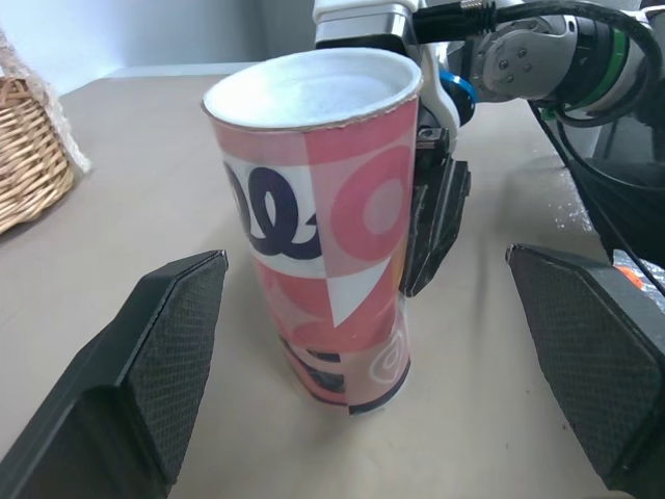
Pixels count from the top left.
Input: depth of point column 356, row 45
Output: 0.17 m
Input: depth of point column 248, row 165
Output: 0.11 m
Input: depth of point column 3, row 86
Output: 0.33 m
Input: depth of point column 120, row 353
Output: 0.06 m
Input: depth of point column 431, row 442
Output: 0.17 m
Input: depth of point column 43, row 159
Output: 0.37 m
